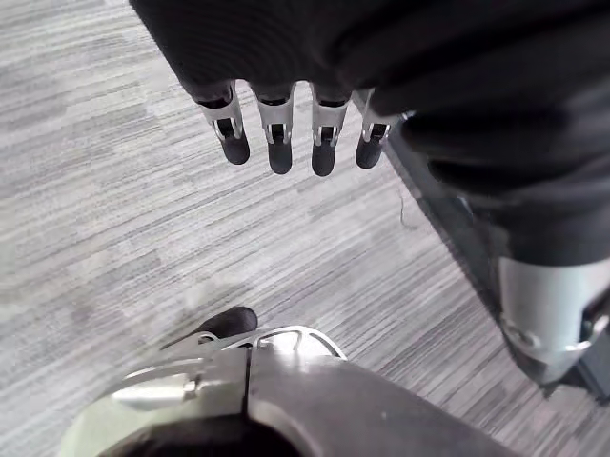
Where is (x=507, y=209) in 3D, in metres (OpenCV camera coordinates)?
(0.047, -0.007, 0.070)

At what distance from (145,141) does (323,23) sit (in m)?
0.69

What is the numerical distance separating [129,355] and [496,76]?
0.64m

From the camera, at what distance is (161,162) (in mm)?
615

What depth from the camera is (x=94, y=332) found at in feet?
1.70

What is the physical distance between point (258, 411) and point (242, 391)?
0.73 inches

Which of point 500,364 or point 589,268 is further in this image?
point 500,364

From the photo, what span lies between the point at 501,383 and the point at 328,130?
0.73 metres

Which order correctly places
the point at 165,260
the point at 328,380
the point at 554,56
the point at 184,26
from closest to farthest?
the point at 554,56
the point at 184,26
the point at 328,380
the point at 165,260

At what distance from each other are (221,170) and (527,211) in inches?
25.35

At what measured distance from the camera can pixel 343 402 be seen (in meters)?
0.09

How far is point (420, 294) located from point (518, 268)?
614mm

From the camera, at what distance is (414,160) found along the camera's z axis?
2.265 ft

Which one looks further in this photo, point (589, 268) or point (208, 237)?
point (208, 237)

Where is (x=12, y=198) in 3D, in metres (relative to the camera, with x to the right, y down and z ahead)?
(-0.560, -0.072, 0.535)

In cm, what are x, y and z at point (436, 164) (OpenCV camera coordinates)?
(3.3, -2.0, 7.8)

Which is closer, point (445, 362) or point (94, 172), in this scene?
point (94, 172)

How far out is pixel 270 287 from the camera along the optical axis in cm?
60.3

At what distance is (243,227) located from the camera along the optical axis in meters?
0.62

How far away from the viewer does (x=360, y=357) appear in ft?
1.97

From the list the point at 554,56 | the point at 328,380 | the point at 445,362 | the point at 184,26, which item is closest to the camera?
the point at 554,56

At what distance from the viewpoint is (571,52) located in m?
0.04

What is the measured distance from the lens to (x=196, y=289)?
0.57m
